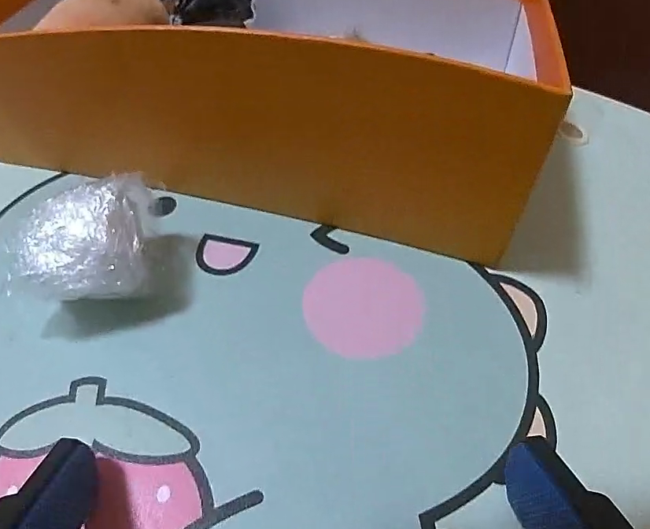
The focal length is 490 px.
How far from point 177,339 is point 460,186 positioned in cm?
8.9

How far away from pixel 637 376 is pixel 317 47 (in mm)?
130

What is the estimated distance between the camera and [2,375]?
119 millimetres

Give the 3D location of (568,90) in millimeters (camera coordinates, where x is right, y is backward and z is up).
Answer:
(57, -99, 41)

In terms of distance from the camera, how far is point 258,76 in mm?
119

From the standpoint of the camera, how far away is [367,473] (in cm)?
10.8

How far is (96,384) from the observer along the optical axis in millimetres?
120

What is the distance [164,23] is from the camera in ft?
0.520

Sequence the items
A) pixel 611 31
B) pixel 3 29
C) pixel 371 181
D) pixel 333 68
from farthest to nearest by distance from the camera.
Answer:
pixel 611 31 → pixel 3 29 → pixel 371 181 → pixel 333 68

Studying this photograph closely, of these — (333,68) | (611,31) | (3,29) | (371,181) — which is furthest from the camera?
(611,31)

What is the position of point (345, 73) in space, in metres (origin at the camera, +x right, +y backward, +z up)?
(0.005, -0.112, 0.046)

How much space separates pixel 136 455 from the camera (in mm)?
108

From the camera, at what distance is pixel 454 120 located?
0.113 metres

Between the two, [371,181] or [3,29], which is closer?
[371,181]

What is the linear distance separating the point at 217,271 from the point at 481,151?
0.083 meters

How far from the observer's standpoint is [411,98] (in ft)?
0.368

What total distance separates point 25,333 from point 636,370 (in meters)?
0.189

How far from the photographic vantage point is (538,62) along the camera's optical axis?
13.4cm

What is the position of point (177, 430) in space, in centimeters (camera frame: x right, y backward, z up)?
(-3.7, -11.4, -4.1)

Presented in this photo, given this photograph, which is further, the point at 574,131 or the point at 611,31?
the point at 611,31

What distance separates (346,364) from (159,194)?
0.092 metres

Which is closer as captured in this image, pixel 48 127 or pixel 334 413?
pixel 334 413

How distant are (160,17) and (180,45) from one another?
5.7 cm
